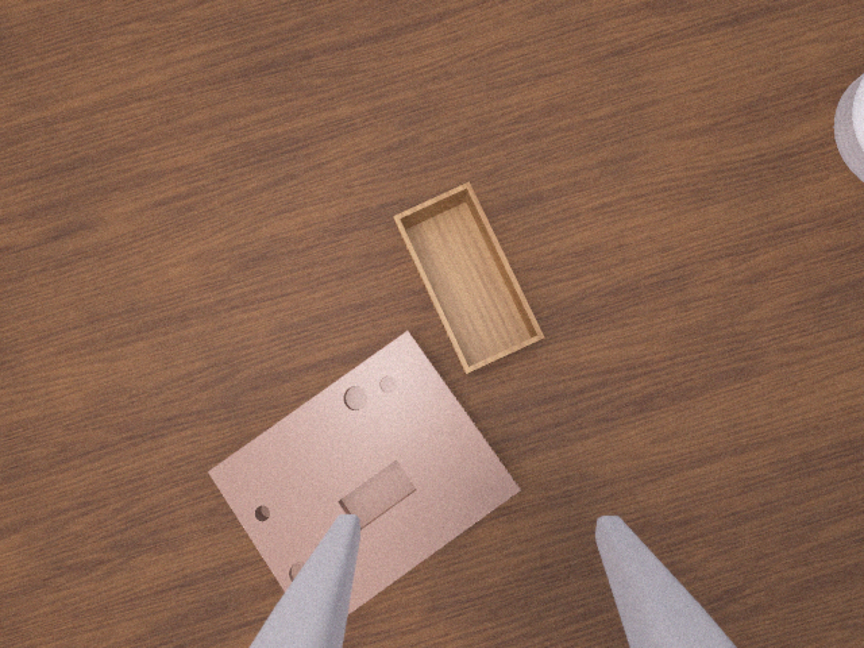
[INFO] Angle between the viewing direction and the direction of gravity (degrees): 6
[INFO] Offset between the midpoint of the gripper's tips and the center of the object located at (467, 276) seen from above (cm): 10.1
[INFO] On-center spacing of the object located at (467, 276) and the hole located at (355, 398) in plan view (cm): 9.9
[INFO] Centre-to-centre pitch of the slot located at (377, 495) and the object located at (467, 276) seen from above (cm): 14.1
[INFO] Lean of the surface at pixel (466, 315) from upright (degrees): 90
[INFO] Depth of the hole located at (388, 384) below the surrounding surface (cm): 0.3
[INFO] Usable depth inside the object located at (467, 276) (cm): 2.7
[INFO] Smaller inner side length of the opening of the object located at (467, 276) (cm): 4.4
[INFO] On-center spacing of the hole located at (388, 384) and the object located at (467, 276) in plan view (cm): 8.0
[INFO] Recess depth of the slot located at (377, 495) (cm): 0.9
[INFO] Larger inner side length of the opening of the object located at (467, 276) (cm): 9.8
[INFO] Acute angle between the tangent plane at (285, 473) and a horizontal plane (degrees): 0
